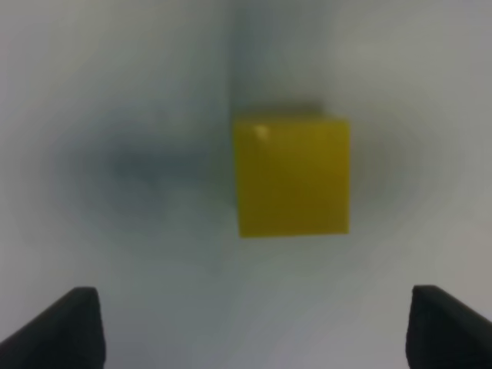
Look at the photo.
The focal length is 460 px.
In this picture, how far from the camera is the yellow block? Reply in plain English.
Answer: It's about 16.8 centimetres away.
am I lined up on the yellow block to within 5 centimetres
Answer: yes
